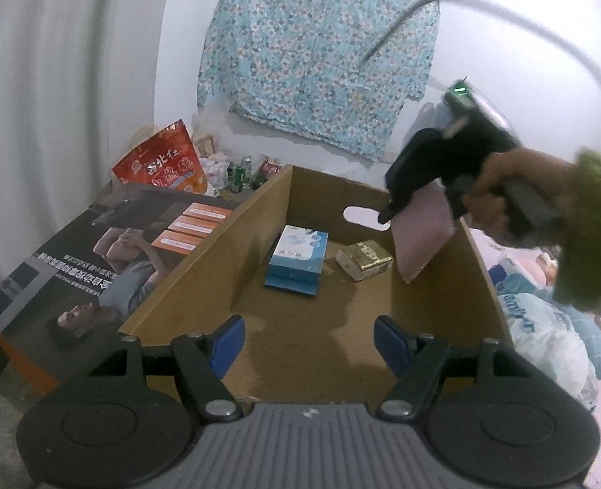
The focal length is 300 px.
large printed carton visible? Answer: Yes.
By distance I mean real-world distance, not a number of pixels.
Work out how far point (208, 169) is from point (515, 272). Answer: Straight line: 1.651 metres.
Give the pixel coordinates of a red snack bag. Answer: (163, 167)
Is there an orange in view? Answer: No.
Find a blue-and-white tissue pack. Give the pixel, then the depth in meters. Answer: (297, 259), 0.397 metres
